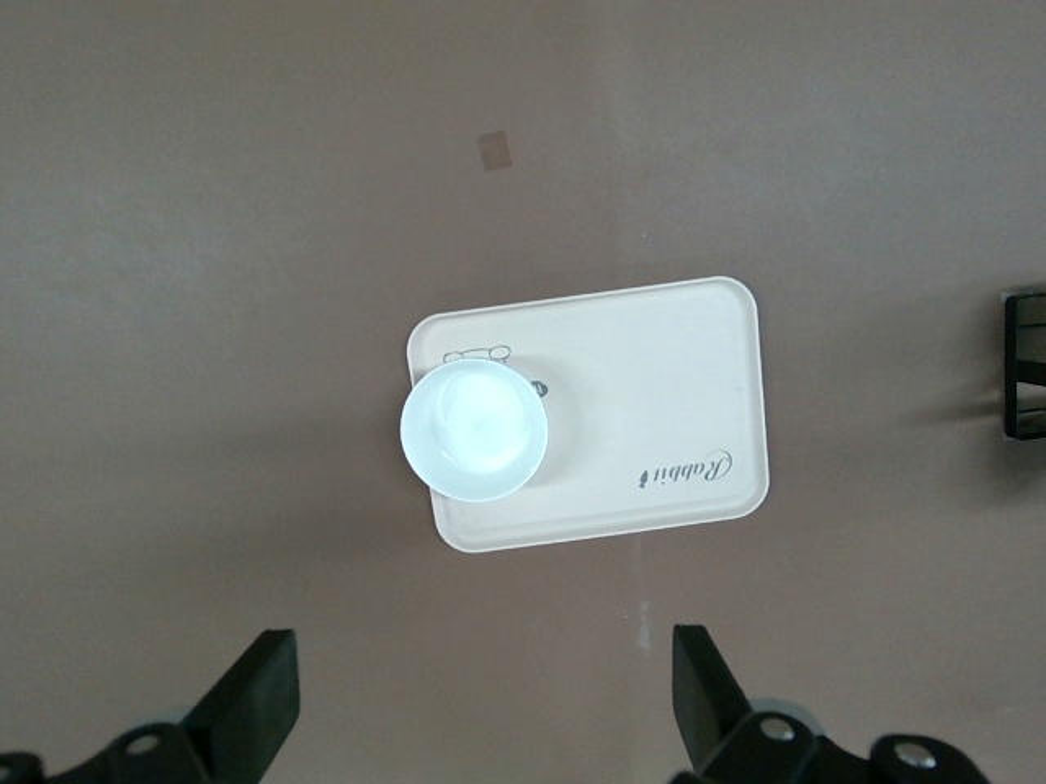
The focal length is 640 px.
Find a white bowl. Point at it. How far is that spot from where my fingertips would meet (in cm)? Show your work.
Where the fingertips would meet: pixel (488, 638), depth ≈ 16.4 cm
White bowl: pixel (474, 423), depth ≈ 55.4 cm
Forward = object depth - fingertip depth = 55.4 - 16.4 = 39.0 cm
Right of the fingertips ≈ -3.6 cm
Down from the fingertips ≈ -4.1 cm
Total distance = √(forward² + right² + down²) = √(39.0² + (-3.6)² + (-4.1)²) = 39.4 cm
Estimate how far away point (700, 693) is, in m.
0.123
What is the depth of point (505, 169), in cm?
53.5
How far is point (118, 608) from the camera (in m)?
0.599
